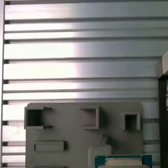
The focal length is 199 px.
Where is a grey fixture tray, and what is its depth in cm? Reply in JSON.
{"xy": [60, 131], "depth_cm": 37.1}
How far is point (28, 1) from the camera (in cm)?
39.6
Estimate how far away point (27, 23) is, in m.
0.39
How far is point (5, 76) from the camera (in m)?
0.39
